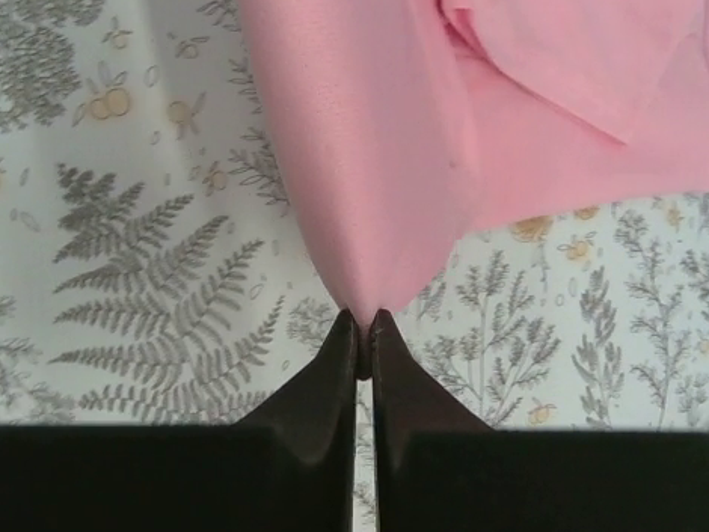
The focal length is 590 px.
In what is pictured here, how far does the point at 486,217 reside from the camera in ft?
1.005

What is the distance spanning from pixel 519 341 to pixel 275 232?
6.08 inches

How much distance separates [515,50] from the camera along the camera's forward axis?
28.6cm

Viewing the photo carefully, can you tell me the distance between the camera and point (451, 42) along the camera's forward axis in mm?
279

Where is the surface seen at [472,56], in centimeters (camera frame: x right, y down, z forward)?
(5.8, -10.3, 28.5)

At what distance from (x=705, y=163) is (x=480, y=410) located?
0.204m

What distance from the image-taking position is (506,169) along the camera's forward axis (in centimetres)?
30.3

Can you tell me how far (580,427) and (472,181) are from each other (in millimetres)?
183

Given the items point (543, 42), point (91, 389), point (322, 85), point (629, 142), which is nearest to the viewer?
point (322, 85)

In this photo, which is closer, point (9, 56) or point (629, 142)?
point (9, 56)

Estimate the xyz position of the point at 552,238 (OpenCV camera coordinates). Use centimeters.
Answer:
(11.2, -1.5, 33.1)

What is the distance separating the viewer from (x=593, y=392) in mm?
361

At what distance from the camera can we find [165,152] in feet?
0.838

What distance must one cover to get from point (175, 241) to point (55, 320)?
5.9 cm

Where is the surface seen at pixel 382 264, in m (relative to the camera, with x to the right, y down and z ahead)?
(0.007, 0.000, 0.157)

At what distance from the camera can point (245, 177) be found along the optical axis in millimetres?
269

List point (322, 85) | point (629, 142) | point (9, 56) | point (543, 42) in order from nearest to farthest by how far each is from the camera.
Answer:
point (322, 85) → point (9, 56) → point (543, 42) → point (629, 142)

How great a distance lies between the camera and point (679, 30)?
325 mm

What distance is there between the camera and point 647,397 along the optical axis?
0.378m

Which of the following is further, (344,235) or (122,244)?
(122,244)

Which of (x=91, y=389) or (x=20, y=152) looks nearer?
(x=20, y=152)

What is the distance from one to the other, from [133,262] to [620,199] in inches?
10.59

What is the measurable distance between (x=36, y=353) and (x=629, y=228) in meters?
0.320
